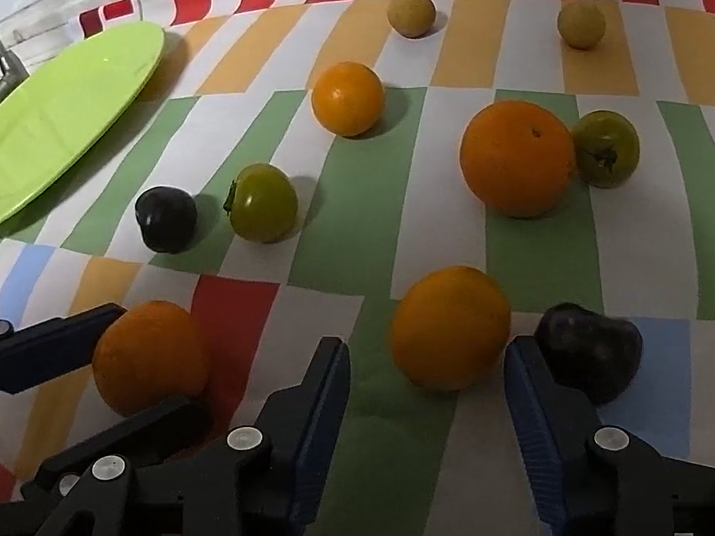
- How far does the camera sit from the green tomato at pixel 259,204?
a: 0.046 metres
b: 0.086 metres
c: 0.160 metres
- c
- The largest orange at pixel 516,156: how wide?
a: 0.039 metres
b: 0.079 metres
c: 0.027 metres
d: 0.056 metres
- a
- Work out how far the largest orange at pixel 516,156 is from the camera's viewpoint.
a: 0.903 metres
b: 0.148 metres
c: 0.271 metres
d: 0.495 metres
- b
